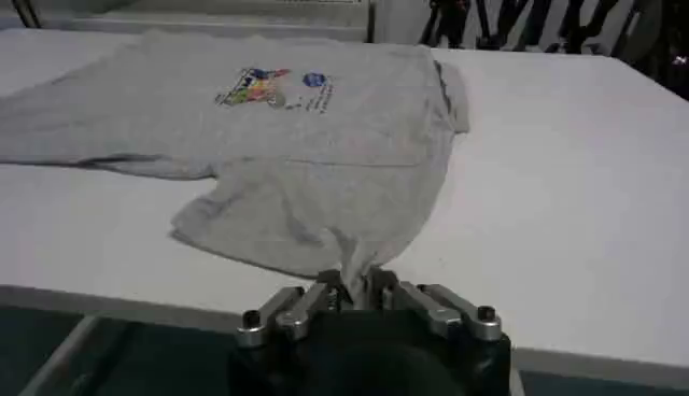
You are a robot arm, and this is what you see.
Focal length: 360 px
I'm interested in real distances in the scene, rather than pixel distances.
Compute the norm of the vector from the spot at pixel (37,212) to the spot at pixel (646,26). About 142.0cm.
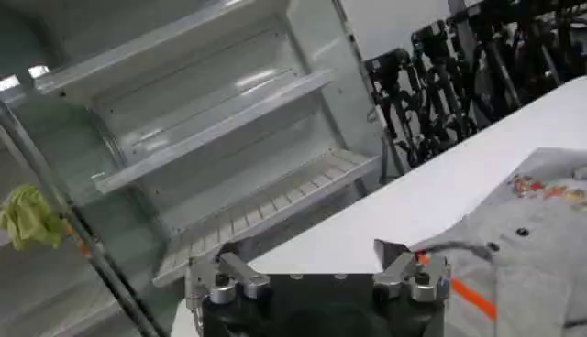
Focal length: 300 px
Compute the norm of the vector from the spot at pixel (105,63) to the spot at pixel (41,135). About 28.1cm.
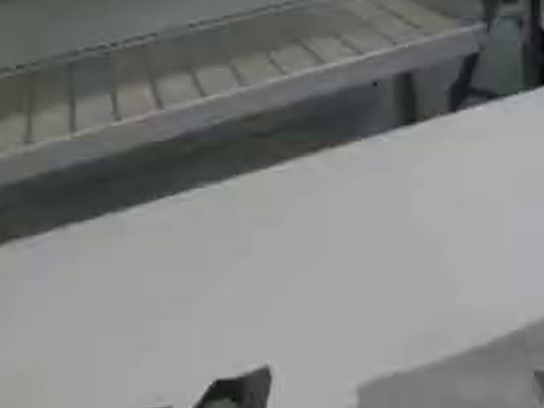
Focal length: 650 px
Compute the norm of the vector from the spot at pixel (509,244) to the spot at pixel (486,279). About 3.7cm.
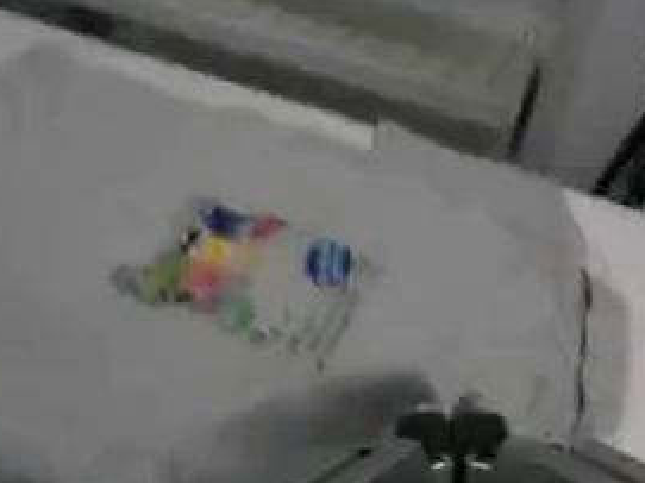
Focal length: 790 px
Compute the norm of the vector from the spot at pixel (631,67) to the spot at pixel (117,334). About 127.3cm.
